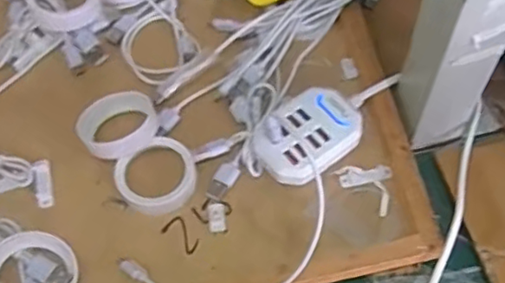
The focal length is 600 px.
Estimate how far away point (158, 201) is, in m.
0.397
